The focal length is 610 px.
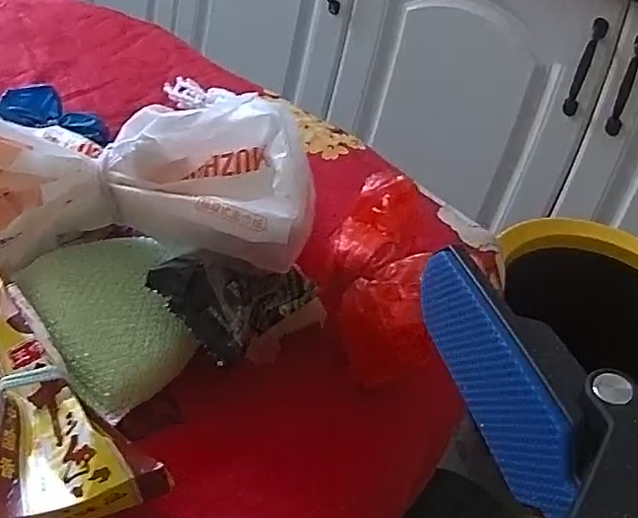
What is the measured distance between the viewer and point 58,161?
0.23 m

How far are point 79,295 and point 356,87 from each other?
74.3cm

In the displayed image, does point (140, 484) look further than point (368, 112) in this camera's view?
No

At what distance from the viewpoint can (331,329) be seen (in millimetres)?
300

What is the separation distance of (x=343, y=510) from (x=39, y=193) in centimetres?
18.3

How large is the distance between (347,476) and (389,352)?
0.05m

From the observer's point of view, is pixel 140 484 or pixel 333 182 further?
pixel 333 182

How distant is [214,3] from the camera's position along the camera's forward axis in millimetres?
1018

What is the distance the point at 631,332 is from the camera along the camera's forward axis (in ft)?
1.81

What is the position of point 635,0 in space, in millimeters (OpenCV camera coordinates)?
(391, -264, 604)

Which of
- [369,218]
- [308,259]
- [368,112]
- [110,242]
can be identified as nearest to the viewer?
[110,242]

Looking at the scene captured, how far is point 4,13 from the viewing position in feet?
1.59

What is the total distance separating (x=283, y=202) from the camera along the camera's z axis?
21.5cm

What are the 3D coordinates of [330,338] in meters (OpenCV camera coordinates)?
(0.007, 0.039, 0.296)

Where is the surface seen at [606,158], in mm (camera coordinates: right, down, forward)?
(371, -101, 709)

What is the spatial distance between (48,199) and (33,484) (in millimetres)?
124

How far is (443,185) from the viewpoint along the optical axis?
2.892ft

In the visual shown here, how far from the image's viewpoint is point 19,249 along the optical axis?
24.2cm

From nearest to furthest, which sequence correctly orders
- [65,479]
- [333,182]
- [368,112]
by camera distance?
[65,479], [333,182], [368,112]

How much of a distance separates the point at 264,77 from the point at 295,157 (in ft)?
2.76

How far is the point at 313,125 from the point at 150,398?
0.835 ft

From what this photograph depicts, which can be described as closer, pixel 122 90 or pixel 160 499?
pixel 160 499

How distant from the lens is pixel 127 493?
184 mm
